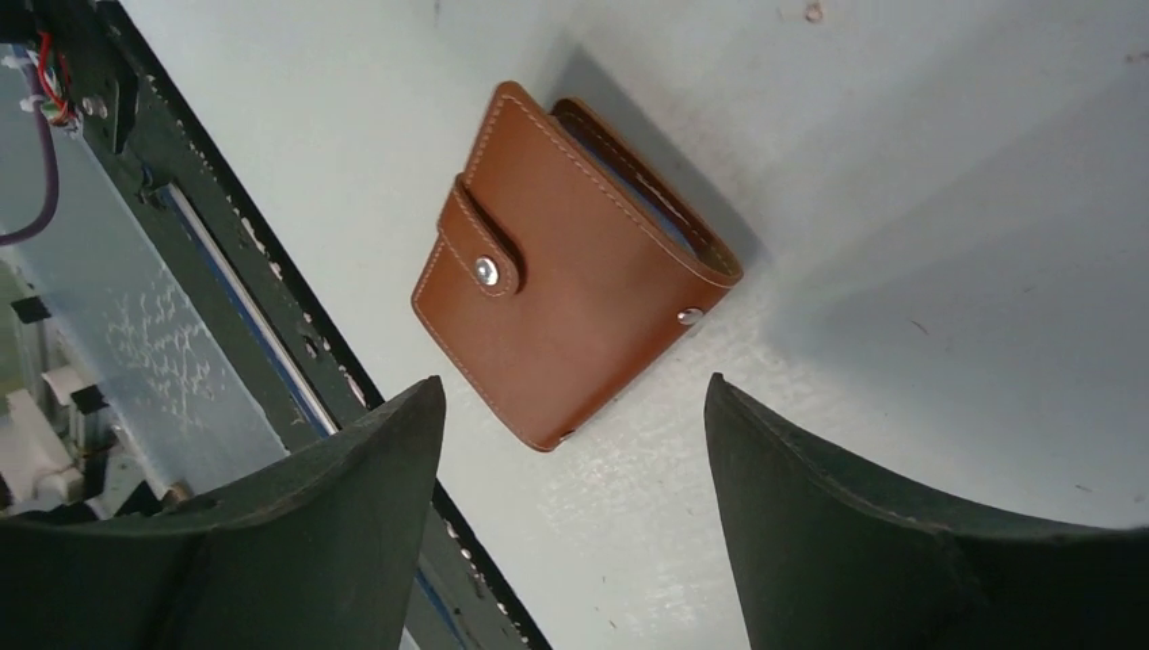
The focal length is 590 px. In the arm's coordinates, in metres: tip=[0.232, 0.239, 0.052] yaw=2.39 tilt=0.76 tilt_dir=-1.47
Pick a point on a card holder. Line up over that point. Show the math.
Card holder: at (576, 271)
Where the gripper would land: (625, 353)
Gap right in the image ~ -0.016 m
Gap up in the image ~ 0.022 m
Image right, in the arm's axes = (cos(yaw), sin(yaw)) = (cos(2.39), sin(2.39)) = (-0.731, 0.683)
Image up, in the arm's axes = (-sin(yaw), cos(yaw)) = (-0.683, -0.731)
Move = gap right * image right + gap up * image up = -0.016 * (-0.731, 0.683) + 0.022 * (-0.683, -0.731) = (-0.003, -0.027) m
Target = tip + move = (0.232, 0.239) + (-0.003, -0.027) = (0.229, 0.212) m
Distance to move = sqrt((-0.003)**2 + (-0.027)**2) = 0.027 m
Lined up to begin with (within 0.02 m)? 0.027 >= 0.02, so no
